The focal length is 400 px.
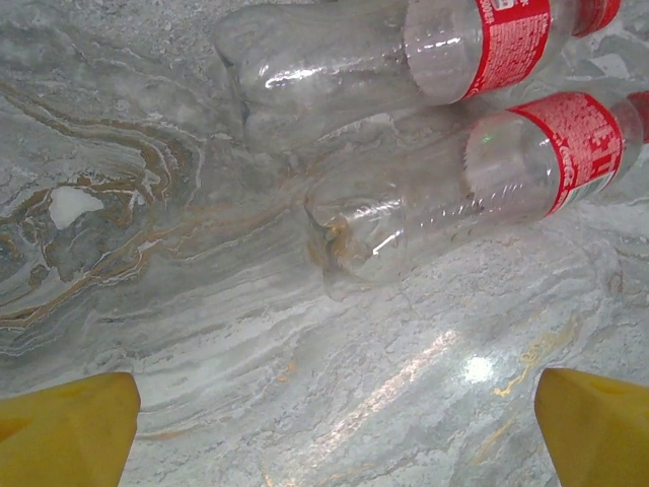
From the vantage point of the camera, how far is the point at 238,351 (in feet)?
0.63

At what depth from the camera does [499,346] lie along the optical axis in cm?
23.3

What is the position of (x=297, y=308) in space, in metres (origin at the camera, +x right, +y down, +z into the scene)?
(-0.016, 0.033, 0.203)

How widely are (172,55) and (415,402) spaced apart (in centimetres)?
22.2

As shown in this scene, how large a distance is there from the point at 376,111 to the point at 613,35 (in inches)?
8.35

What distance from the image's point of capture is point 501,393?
23.0 cm

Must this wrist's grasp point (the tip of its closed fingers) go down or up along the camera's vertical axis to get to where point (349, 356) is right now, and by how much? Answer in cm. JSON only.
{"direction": "down", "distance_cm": 2.4}

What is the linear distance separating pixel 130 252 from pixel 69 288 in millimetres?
29

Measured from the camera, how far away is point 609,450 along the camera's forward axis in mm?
70

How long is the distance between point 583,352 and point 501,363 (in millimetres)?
63

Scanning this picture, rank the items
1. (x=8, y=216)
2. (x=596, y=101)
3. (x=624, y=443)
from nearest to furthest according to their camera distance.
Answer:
(x=624, y=443) < (x=8, y=216) < (x=596, y=101)

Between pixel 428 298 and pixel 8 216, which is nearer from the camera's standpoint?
pixel 8 216

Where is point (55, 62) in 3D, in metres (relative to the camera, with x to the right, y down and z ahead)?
(-0.129, -0.085, 0.185)

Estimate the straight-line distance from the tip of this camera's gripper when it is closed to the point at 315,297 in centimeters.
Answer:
11.4

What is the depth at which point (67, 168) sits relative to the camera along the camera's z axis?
18.1 cm

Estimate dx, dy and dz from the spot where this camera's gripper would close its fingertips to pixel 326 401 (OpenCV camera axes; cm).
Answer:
(-0.3, 4.4, 10.8)

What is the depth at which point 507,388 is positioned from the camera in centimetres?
23.1

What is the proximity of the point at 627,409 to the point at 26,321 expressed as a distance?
208mm

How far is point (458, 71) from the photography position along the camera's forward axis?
197 millimetres

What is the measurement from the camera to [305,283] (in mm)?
206

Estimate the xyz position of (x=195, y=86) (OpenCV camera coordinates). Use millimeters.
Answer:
(-69, -80, 202)

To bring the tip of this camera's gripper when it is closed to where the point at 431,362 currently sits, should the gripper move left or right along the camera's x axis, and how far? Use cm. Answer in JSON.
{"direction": "right", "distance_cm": 5.5}

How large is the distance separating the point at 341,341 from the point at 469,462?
10.1cm

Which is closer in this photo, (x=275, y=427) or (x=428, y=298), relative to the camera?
(x=275, y=427)

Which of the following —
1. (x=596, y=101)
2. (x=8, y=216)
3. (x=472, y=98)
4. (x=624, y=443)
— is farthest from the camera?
(x=472, y=98)

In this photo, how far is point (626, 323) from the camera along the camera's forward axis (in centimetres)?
26.3

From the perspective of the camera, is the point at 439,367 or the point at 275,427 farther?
the point at 439,367
